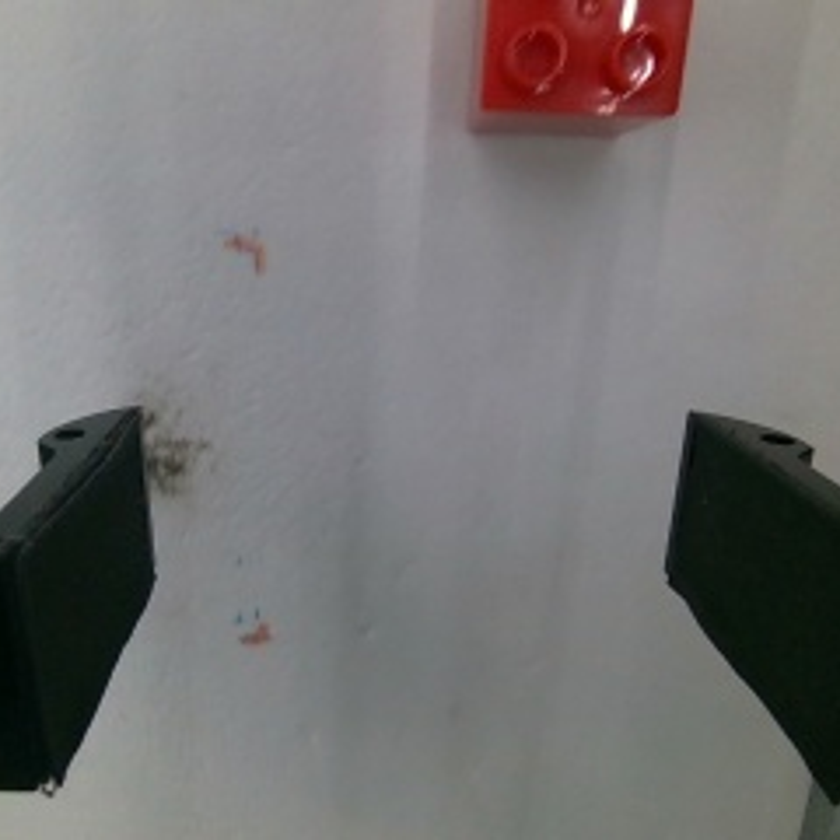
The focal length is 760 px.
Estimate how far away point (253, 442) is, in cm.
18.7
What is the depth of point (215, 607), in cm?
20.0
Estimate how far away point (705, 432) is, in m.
0.100
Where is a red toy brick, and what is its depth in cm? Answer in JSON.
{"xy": [582, 61], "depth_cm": 12.1}
